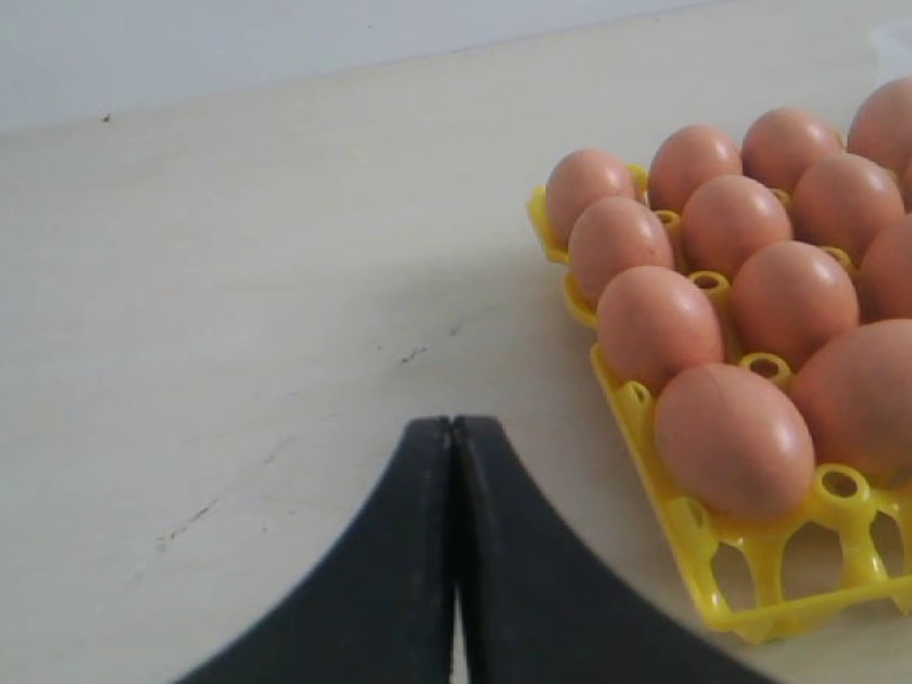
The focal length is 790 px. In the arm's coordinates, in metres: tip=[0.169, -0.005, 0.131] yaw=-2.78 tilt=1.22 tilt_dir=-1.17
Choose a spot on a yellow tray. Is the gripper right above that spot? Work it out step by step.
Yellow tray: pixel (736, 599)
Going straight down, the gripper lands: below the image
Gap right in the image ≈ 0.072 m
Gap up in the image ≈ 0.051 m
Image right, in the arm's axes = (cos(yaw), sin(yaw)) = (cos(-2.78), sin(-2.78)) = (-0.935, -0.354)
Image up, in the arm's axes = (-sin(yaw), cos(yaw)) = (0.354, -0.935)
Move = gap right × image right + gap up × image up = 0.072 × (-0.935, -0.354) + 0.051 × (0.354, -0.935) = (-0.049, -0.073) m
Target = tip + move = (0.169, -0.005) + (-0.049, -0.073) = (0.120, -0.078) m
Length of the move = √((-0.049)² + (-0.073)²) = 0.088 m
Lined up (within 0.02 m)? 0.088 ≥ 0.02, so no
